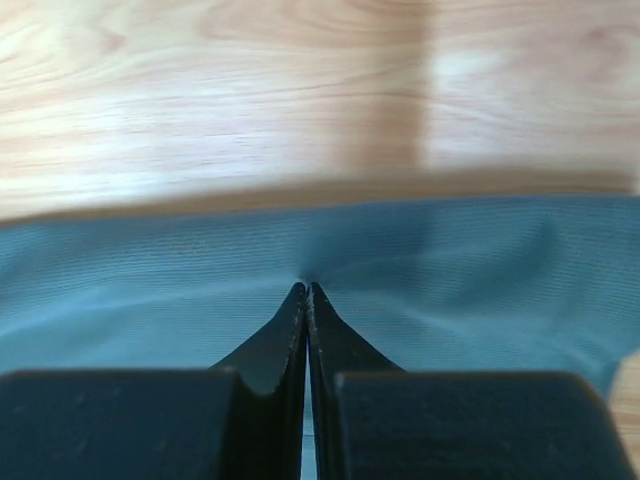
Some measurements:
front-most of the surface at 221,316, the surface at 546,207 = surface at 546,207
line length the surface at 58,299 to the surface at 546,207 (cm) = 16
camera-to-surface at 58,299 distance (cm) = 16
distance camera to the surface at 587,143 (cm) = 12
